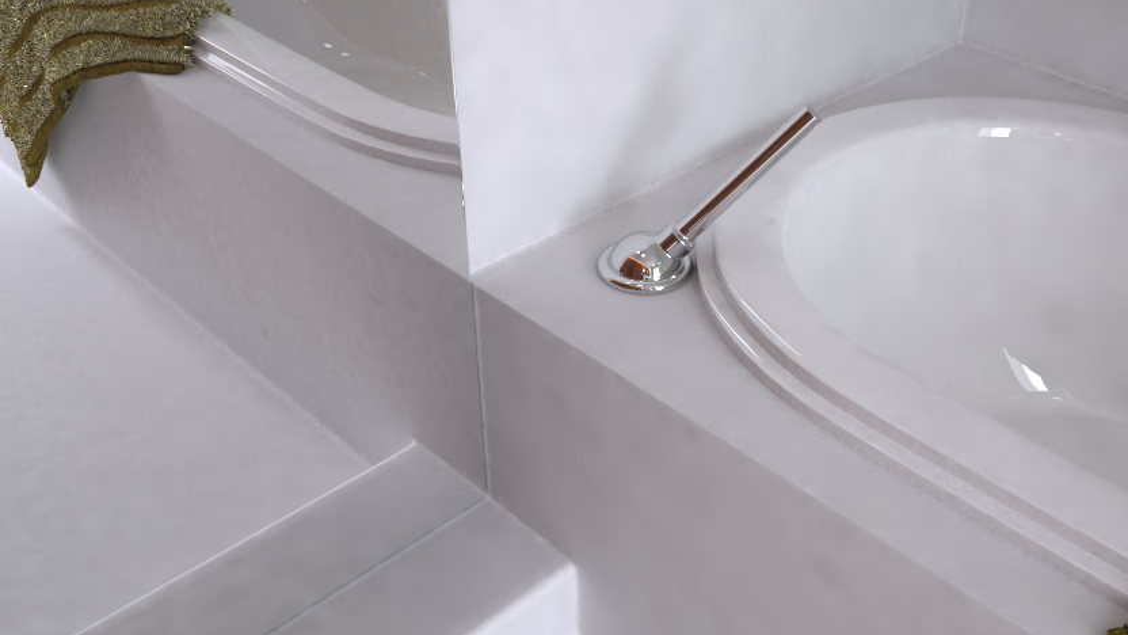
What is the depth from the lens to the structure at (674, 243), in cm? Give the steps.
Edge pixels: (600, 278), (818, 120)
True size across the view ≈ 30.6 cm
Size in the image = √((818 - 600)² + (278 - 120)²) = 269 px
Focal length ≈ 1200 px
Distance = focal length × true size / size in the image = 1200 × 30.6 / 269 = 136.5 cm
